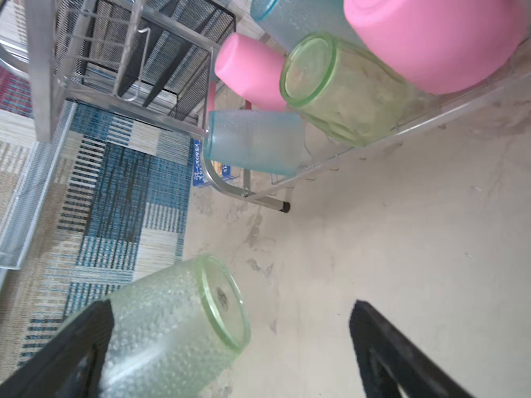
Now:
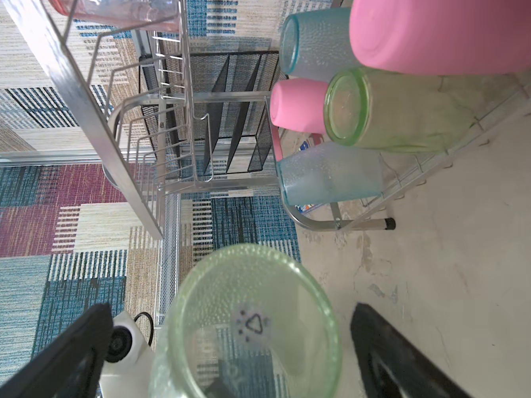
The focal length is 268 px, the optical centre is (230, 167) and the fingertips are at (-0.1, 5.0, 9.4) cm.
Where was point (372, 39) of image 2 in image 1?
out of view
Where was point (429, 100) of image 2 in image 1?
[378, 90]
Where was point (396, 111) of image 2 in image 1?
[352, 87]
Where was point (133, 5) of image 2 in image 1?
out of view
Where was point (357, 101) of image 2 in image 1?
[323, 64]
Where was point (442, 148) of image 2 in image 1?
[362, 141]
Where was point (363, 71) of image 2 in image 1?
[338, 39]
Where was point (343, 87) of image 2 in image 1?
[312, 49]
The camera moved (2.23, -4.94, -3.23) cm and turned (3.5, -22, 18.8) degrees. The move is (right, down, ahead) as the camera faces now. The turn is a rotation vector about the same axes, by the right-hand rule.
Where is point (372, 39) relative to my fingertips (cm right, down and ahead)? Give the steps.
In image 1: out of view, so can't triangulate
Depth by eye: about 16.9 cm
Right of the camera: about 9.0 cm
Down from the camera: about -7.6 cm
From the fingertips = (right, down, depth) - fingertips = (9.0, -7.6, 16.9) - (-0.1, 5.0, 9.4) = (9.1, -12.6, 7.5) cm
Between the fingers? no
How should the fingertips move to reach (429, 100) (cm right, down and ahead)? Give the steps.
In image 1: (378, 90)
Lens distortion: small
With the camera's turn undone = (378, 90) rotated by (-3.5, 22, -18.8) degrees = (502, 7)
Parallax in y = 7 - 100 = -93 px
Pixels from centre = 7 - 167 = -160 px
Depth = (focal length * move down - pixels from centre * move ahead) / parallax = (268 * (-4.94) - (-160) * (-3.23)) / (-93) = (-1323.92 - 516.8) / (-93) = -1840.72 / (-93) = 19.8 cm
Right of the camera: about 14.8 cm
Down from the camera: about -4.7 cm
From the fingertips = (right, down, depth) - fingertips = (14.8, -4.7, 19.8) - (-0.1, 5.0, 9.4) = (14.9, -9.7, 10.4) cm
Between the fingers? no
